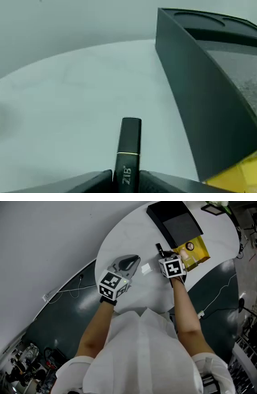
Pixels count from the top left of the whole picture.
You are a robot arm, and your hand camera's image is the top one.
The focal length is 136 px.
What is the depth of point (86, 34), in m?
0.299
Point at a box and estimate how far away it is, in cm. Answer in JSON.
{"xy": [227, 94], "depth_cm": 7.4}
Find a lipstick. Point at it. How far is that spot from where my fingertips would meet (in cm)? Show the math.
Where the fingertips would meet: at (118, 171), depth ≈ 10.7 cm
Lipstick: at (128, 158), depth ≈ 12.3 cm
Forward = object depth - fingertip depth = 12.3 - 10.7 = 1.6 cm
Right of the fingertips ≈ 0.8 cm
Down from the fingertips ≈ -0.4 cm
Straight-line distance = √(forward² + right² + down²) = √(1.6² + 0.8² + (-0.4)²) = 1.8 cm
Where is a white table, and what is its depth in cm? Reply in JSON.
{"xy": [37, 102], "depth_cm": 18.3}
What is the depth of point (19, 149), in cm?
13.5
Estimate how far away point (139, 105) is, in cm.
17.0
